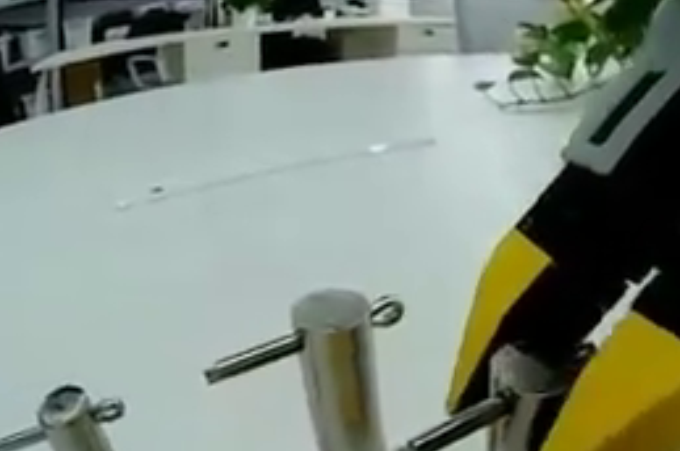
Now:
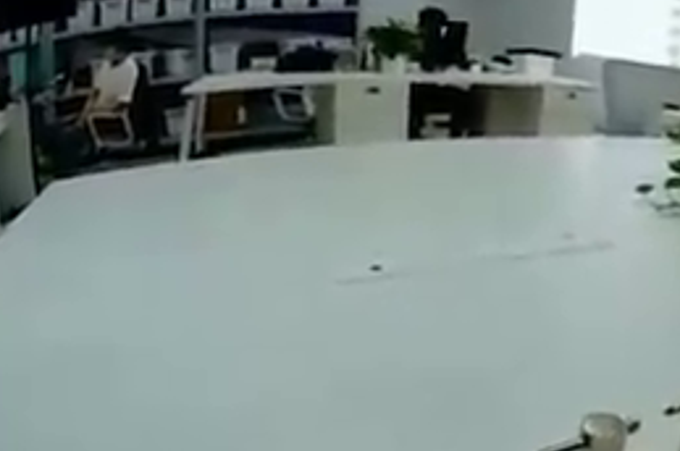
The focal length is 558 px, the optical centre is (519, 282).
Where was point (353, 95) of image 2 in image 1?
[202, 52]
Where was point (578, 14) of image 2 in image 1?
out of view
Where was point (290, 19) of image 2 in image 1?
out of view
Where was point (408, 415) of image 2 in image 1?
[145, 349]
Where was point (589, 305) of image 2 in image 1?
[402, 199]
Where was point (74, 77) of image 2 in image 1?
out of view
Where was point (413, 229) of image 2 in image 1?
[213, 148]
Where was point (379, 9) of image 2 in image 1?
out of view
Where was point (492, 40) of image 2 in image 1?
out of view
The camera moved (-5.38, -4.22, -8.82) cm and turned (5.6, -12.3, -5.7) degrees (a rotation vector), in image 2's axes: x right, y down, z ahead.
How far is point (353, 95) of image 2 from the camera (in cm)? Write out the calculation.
Same point in image 1: (202, 52)
Lens distortion: too large to triangulate
Depth by eye ≈ 277.1 cm
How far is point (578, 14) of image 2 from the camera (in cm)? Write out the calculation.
Same point in image 1: out of view, so can't triangulate
Depth by eye ≈ 432.7 cm
